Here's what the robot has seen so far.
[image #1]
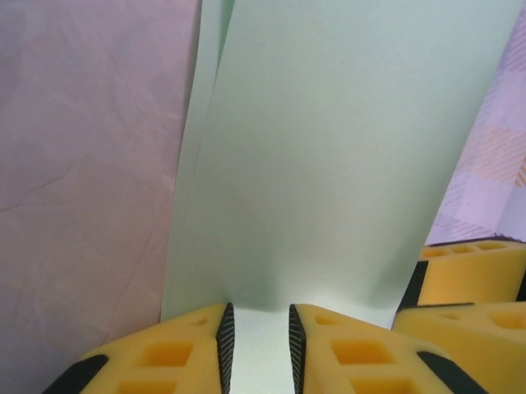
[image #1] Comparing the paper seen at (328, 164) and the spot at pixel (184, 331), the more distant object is the paper seen at (328, 164).
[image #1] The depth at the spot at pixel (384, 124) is 3.8 in.
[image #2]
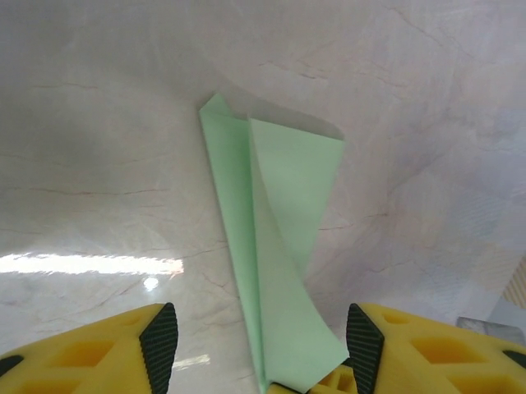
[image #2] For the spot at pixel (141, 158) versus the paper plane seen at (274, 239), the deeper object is the paper plane seen at (274, 239).
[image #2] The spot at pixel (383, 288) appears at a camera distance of 10.7 in.
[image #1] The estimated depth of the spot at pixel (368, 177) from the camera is 4.0 in.
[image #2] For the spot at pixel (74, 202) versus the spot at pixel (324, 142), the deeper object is the spot at pixel (324, 142).
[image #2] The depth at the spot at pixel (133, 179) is 4.6 in.
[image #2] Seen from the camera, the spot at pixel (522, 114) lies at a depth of 12.1 in.
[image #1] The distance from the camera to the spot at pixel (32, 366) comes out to 2.4 in.
